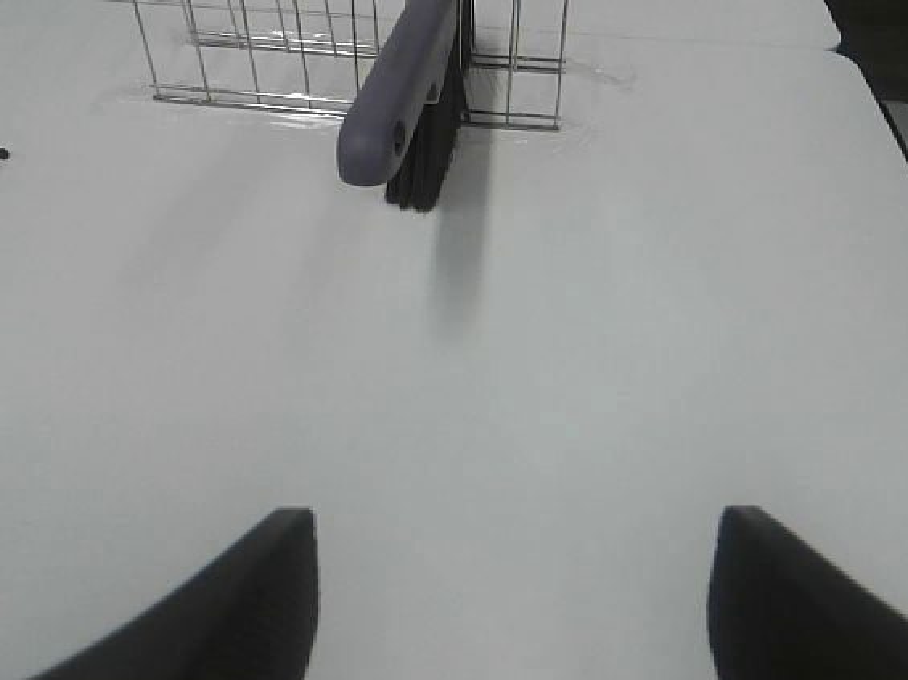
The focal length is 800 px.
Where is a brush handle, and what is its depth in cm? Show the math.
Location: (405, 79)
Edge pixels: (369, 74), (423, 104)
Apparent span = √((423 − 369)² + (104 − 74)²) = 62 px
Physical span ≈ 2.9 cm
Depth = focal length × physical span / apparent span = 800 × 2.9 / 62 = 37.4 cm
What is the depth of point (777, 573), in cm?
9.8
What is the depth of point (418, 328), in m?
0.462
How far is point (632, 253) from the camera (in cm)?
51.2
